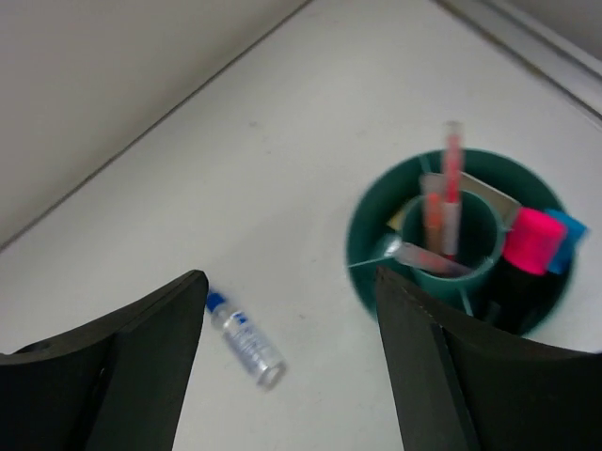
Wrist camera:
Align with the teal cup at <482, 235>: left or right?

right

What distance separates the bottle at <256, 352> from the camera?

Its depth is about 0.383 m.

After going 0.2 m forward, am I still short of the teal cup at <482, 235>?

Nope

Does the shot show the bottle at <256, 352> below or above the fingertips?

In the shot, the bottle at <256, 352> is below the fingertips.

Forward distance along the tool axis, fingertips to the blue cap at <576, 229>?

0.054 m ahead.

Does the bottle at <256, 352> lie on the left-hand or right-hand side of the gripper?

Left for the bottle at <256, 352>.

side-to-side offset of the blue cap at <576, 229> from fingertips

0.164 m right, more or less.

